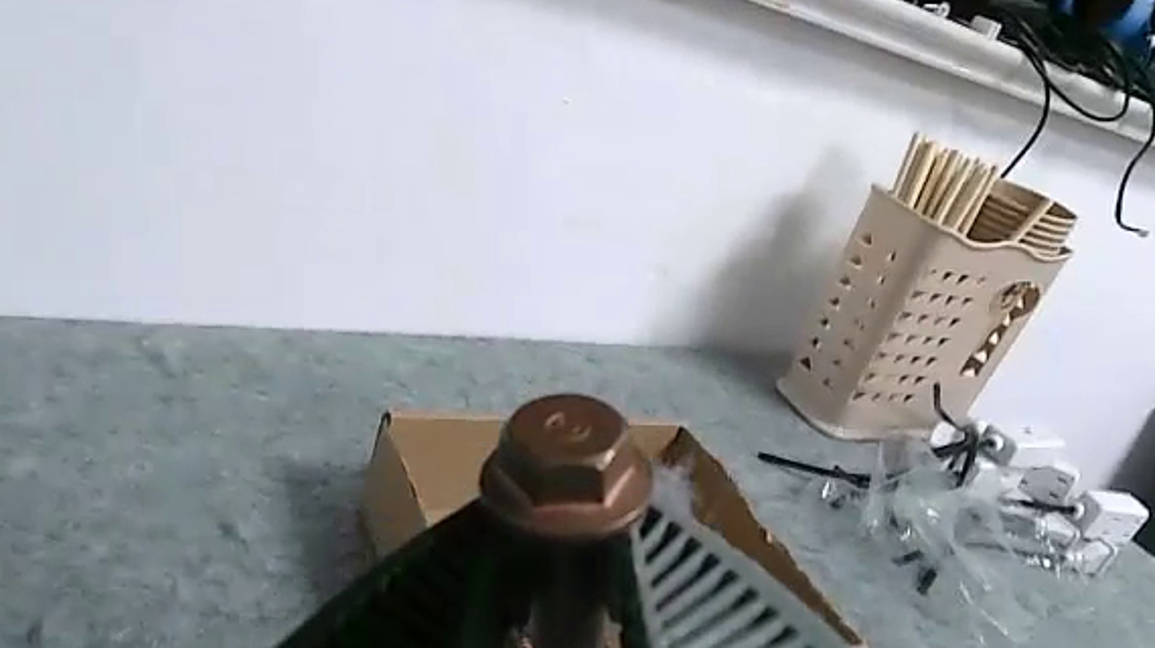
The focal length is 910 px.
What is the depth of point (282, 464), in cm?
40.0
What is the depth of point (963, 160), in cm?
58.9
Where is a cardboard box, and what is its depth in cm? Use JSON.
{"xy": [404, 487], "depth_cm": 34.4}
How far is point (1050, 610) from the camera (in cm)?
50.8
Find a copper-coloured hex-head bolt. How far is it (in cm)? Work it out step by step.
Pixel: (566, 476)
Endpoints: (485, 466), (649, 466)
Size in pixels = 649 - 485 = 164 px
Actual size ≈ 2.1 cm
Distance from the camera = focal length * actual size / size in pixels = 910 * 2.1 / 164 = 11.7 cm
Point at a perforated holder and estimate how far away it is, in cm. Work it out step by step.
Pixel: (927, 304)
Endpoints: (867, 438), (964, 237)
Size in pixels = sqrt((964 - 867)^2 + (438 - 237)^2) = 223 px
Actual size ≈ 15.0 cm
Distance from the camera = focal length * actual size / size in pixels = 910 * 15.0 / 223 = 61.2 cm
